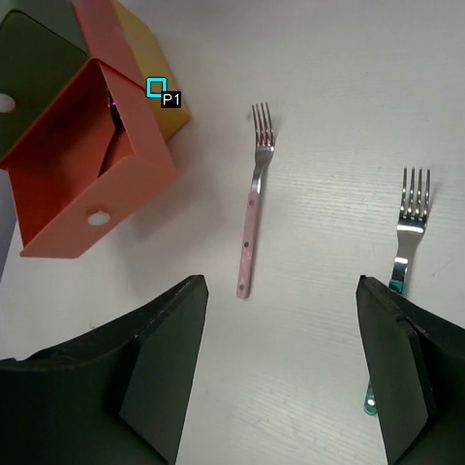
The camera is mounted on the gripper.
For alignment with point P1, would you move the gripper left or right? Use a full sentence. Point P1 lies to the gripper's left.
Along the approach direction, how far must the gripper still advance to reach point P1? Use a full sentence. The remaining forward travel before the fingers are even with point P1 is 34.6 centimeters.
